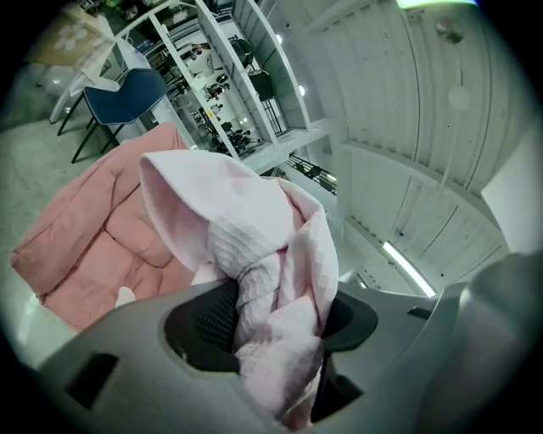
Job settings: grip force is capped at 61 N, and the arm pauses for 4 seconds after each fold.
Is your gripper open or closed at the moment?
Closed on an item
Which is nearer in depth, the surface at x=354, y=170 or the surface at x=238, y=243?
the surface at x=238, y=243
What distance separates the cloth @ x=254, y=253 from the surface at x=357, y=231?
11.7ft
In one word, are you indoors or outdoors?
Indoors
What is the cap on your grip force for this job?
My grip force is capped at 61 N.
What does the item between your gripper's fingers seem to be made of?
Soft textured fabric
